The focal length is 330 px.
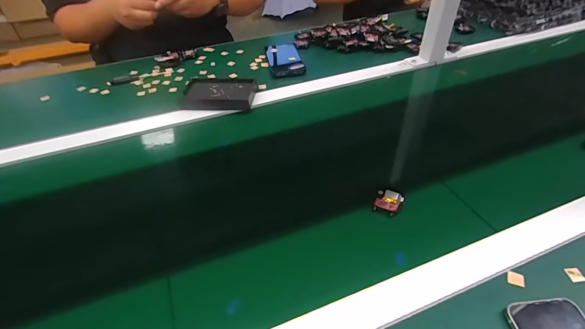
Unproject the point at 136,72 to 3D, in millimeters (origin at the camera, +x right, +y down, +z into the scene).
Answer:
(-355, -209, 746)

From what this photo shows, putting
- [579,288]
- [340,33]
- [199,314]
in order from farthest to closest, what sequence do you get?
[340,33]
[199,314]
[579,288]

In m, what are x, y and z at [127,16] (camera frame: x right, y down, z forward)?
(-0.375, -0.337, 0.747)

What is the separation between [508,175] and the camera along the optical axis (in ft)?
2.55

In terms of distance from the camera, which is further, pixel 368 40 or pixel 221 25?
pixel 221 25

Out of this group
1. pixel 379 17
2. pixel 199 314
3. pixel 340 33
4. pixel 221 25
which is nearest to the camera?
pixel 199 314

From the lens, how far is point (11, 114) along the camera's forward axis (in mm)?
650

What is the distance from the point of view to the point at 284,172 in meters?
0.79

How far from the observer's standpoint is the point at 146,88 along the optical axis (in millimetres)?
698

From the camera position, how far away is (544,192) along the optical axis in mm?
722

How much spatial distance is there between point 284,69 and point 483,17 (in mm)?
619

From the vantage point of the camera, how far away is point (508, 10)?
87.2 cm

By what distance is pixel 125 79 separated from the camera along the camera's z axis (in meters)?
0.72

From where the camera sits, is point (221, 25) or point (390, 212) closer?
point (390, 212)

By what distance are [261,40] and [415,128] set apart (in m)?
0.48

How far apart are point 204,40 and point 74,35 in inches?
13.78

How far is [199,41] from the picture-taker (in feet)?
3.42

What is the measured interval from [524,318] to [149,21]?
861mm

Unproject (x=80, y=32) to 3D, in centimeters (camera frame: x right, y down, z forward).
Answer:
(-53.1, -32.9, 82.2)

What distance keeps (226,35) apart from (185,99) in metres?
0.55

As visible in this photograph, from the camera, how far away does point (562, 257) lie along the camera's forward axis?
374 millimetres

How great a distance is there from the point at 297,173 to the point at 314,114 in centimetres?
14.9

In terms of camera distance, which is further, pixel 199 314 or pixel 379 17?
pixel 379 17
